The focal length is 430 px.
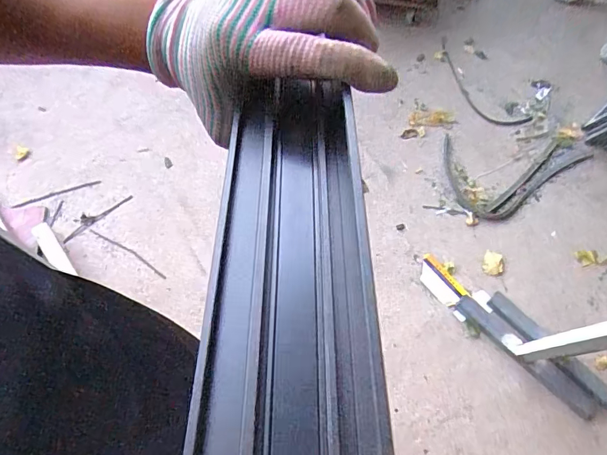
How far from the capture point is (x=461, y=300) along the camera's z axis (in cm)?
150.0

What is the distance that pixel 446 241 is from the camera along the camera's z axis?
5.291ft

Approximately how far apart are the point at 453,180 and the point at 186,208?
1.056 m

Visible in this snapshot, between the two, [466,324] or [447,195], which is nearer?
[466,324]

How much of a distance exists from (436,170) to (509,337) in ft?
2.276

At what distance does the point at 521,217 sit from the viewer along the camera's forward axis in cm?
167.7

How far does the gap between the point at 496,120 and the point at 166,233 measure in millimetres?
1476

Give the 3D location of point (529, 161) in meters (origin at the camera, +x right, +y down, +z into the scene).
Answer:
(0.953, -0.278, 1.794)

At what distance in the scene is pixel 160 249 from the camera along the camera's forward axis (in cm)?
158.2

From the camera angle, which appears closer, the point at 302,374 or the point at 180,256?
the point at 302,374

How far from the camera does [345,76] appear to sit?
8.17 inches

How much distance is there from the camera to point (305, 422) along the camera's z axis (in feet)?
1.166

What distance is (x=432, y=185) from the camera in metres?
1.716

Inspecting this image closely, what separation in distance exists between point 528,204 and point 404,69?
91.8 centimetres

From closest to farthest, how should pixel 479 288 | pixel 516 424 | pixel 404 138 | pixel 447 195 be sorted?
pixel 516 424 → pixel 479 288 → pixel 447 195 → pixel 404 138

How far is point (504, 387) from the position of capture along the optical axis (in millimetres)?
1366

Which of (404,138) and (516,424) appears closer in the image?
(516,424)

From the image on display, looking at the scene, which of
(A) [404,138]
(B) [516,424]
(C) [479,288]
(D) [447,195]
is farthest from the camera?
(A) [404,138]

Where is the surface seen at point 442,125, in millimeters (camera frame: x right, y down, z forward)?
(620, -456, 1898)

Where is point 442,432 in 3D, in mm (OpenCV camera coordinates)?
(418, 617, 1282)

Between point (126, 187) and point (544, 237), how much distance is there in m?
1.650

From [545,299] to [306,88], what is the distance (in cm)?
163.4

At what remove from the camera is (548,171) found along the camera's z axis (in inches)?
69.75
